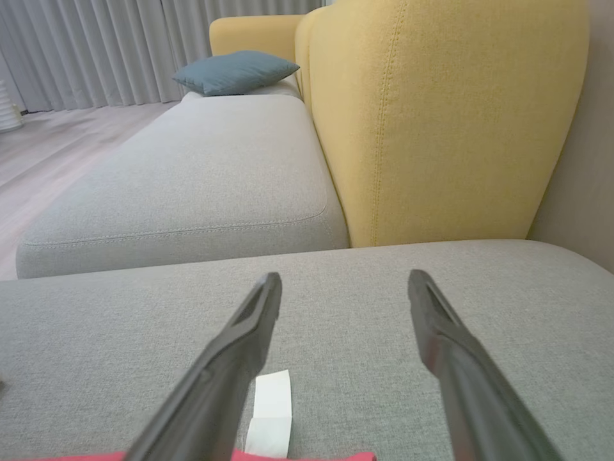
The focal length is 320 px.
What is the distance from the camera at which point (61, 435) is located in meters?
0.20

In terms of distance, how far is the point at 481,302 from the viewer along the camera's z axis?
28.4cm

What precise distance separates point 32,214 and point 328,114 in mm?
1350

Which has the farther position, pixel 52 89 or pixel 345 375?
pixel 52 89

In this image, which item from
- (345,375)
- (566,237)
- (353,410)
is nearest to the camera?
(353,410)

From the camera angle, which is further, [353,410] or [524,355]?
[524,355]

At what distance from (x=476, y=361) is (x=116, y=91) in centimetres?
404.1

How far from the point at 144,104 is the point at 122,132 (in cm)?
110.6

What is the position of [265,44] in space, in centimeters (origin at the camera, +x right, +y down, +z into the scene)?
(-29.9, -135.5, 244.1)

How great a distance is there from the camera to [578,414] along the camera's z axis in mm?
184

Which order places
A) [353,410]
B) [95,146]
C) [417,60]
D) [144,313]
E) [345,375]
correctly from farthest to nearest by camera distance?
[95,146]
[417,60]
[144,313]
[345,375]
[353,410]

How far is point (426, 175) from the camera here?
432 millimetres

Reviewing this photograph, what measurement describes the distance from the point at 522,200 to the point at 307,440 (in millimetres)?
469

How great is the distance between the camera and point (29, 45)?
10.209 feet

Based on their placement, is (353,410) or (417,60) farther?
(417,60)

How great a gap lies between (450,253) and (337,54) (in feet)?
1.46

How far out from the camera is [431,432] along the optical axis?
0.18m

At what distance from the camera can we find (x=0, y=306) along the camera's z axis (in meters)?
0.34

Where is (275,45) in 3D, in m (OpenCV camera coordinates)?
(-0.224, -1.350, 2.433)

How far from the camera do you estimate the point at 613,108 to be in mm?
369

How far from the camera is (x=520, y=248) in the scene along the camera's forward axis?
38.6cm

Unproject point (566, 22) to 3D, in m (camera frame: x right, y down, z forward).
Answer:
(0.309, -0.251, 0.353)

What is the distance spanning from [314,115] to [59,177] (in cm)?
141.6
